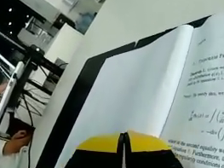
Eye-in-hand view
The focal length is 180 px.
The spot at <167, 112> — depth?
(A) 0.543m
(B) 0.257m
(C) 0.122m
(C) 0.122m
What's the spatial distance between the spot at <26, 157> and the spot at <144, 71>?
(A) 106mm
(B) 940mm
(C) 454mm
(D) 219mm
(C) 454mm
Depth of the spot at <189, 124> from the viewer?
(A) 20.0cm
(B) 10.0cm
(B) 10.0cm
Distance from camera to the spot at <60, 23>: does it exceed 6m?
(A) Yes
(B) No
(B) No
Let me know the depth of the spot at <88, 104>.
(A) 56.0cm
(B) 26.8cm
(B) 26.8cm
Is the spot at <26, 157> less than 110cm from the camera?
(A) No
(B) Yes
(B) Yes
